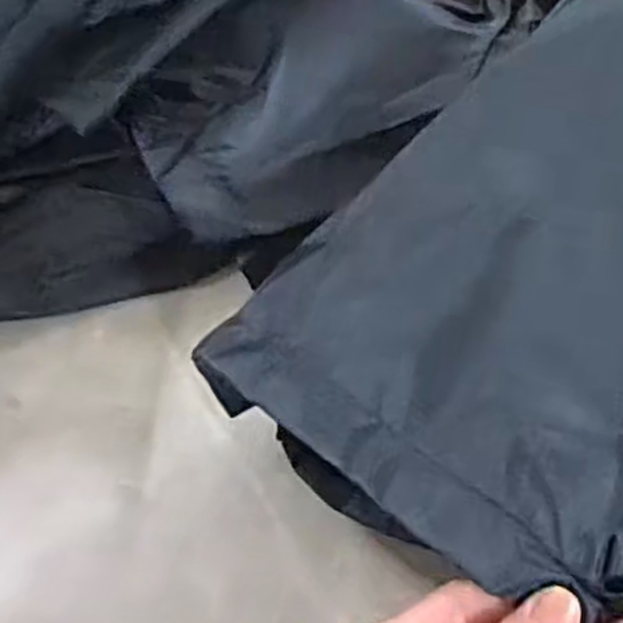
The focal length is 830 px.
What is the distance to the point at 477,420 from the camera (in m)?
0.302

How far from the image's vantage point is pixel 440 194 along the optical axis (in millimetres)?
370

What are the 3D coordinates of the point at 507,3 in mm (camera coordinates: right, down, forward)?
(130, -206, 526)

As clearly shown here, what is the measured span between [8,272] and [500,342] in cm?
32.0

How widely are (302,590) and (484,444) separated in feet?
0.554

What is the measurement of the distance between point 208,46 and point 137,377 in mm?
209

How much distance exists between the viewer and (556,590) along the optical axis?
0.267 metres

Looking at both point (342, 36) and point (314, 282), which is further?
point (342, 36)

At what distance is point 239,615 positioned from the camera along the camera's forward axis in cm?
42.5

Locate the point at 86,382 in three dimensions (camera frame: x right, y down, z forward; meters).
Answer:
(-0.128, 0.039, 0.506)

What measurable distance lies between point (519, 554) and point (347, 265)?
5.98 inches

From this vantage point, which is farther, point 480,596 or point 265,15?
point 265,15

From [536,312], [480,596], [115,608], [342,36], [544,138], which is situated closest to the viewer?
[480,596]

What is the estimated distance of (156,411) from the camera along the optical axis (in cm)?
48.4

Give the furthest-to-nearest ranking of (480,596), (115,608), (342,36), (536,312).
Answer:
(342,36) > (115,608) > (536,312) > (480,596)

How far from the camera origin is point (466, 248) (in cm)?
35.1

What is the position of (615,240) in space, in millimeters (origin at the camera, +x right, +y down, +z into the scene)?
(121, -28, 320)

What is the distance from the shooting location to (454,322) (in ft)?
1.088

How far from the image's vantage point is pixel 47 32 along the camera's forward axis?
0.491 m

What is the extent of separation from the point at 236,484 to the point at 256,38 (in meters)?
0.271

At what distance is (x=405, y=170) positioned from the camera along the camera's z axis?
38.6 centimetres

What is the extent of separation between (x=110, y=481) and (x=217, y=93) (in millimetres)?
234

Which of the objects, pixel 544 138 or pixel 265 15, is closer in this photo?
pixel 544 138
